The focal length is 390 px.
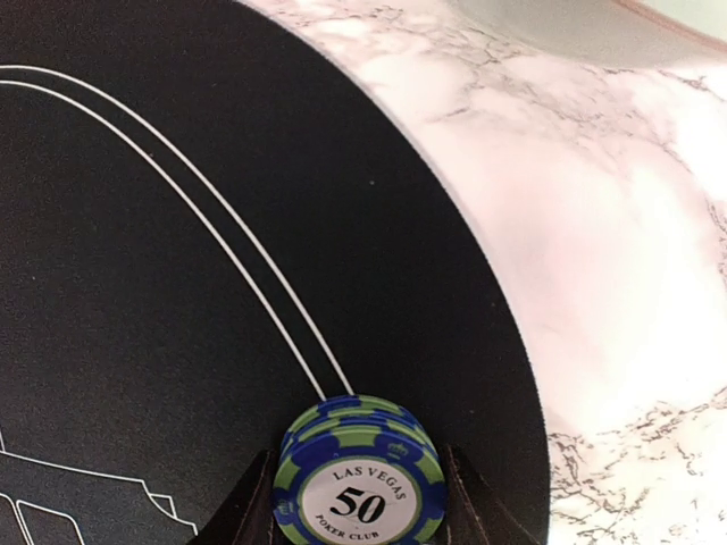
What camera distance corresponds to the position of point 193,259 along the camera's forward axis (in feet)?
0.310

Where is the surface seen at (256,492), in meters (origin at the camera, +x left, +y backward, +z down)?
(0.021, -0.072, 0.047)

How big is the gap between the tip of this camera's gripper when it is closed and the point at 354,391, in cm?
2.2

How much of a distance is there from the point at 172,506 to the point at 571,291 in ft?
0.434

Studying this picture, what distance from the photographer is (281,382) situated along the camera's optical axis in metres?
0.095

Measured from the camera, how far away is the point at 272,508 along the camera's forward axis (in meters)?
0.078

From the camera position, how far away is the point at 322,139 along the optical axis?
3.75 inches

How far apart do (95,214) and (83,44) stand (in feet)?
0.202

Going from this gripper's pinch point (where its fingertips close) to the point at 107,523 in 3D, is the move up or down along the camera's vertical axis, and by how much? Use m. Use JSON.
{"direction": "down", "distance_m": 0.033}

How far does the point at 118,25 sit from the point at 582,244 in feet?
0.519

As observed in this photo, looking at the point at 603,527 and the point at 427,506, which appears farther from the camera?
the point at 603,527

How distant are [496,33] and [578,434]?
123mm

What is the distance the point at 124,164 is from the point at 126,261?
2.7cm

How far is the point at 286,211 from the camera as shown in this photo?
9.5 cm

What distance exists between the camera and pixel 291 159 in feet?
0.312

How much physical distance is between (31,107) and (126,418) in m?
0.107

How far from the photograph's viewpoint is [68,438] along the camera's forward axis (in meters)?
0.093

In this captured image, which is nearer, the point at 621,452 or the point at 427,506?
the point at 427,506

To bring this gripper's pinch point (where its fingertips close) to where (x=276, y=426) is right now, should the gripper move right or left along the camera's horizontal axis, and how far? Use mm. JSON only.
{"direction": "left", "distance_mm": 21}

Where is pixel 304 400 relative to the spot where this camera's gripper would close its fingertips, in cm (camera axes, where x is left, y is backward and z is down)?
(1.4, -0.1, -1.9)

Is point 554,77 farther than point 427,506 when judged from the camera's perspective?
Yes

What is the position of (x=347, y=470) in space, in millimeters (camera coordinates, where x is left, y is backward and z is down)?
(2, -77, 43)

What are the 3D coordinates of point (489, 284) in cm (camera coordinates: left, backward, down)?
(-3.4, -9.6, 0.4)

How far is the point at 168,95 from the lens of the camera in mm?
94

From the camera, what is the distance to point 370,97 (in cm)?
9.7
